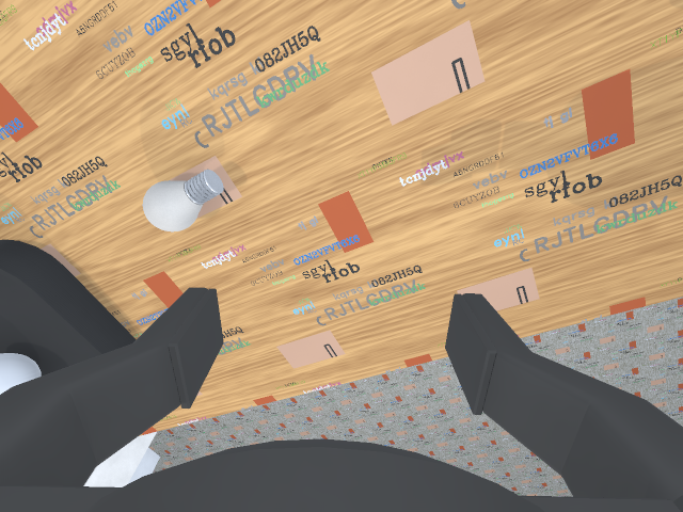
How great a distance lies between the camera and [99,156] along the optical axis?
0.752ft

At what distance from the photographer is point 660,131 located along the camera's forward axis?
195mm

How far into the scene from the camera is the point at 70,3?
0.185 meters

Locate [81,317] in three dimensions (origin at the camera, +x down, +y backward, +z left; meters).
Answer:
(0.050, -0.281, 0.212)

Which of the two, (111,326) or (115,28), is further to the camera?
(111,326)

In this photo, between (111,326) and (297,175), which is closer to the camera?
(297,175)

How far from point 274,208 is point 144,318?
16.9 cm

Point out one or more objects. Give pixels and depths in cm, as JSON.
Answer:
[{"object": "bulb", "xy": [179, 201], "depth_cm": 21.2}, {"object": "ball", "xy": [16, 370], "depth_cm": 31.2}]

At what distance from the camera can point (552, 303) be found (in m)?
0.263

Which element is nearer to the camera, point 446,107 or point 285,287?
point 446,107

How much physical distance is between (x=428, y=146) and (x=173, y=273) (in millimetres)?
215

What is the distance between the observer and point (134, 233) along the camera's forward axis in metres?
0.259

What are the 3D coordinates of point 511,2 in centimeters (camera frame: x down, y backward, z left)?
(-12.6, -17.1, -8.4)

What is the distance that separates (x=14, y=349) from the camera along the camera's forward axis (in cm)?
33.7

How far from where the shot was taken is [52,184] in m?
0.243

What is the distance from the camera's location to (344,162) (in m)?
0.219

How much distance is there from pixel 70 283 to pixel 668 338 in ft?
5.783

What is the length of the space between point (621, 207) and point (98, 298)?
1.319ft
